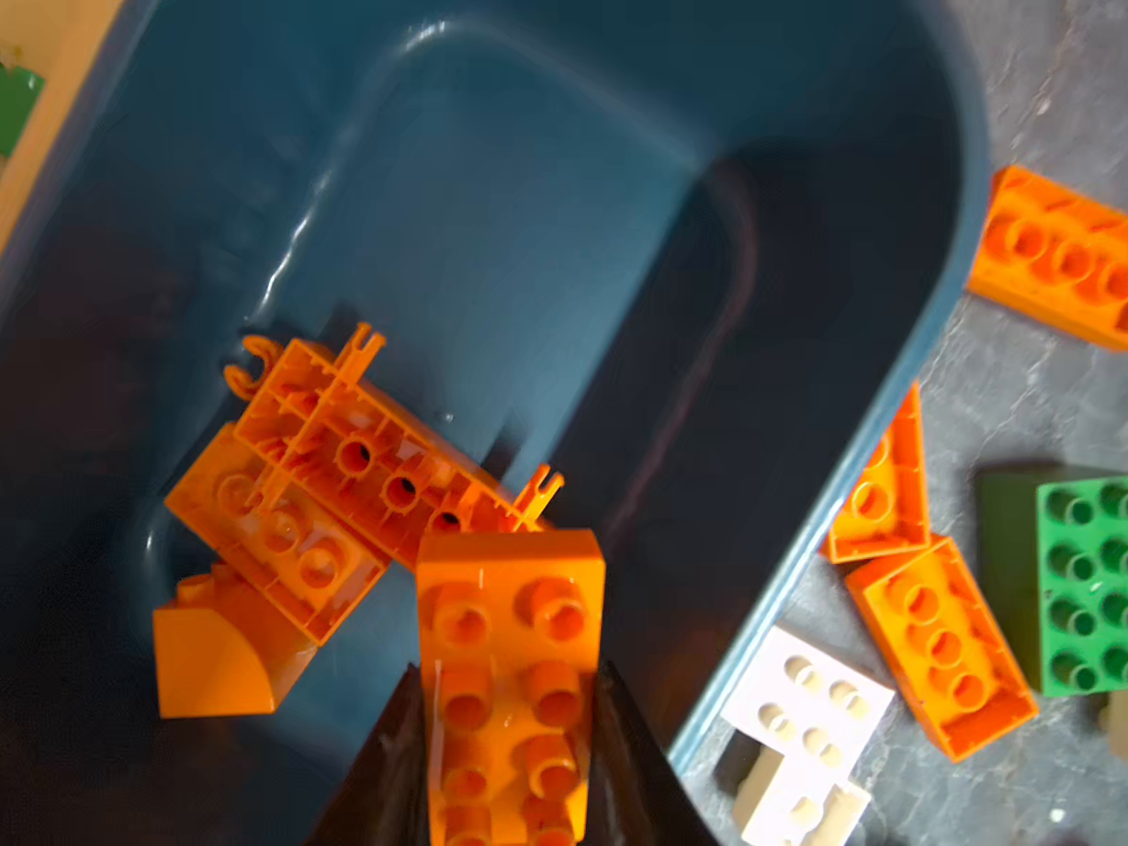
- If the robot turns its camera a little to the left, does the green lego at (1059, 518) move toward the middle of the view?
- no
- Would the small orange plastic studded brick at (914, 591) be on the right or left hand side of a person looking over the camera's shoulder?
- right
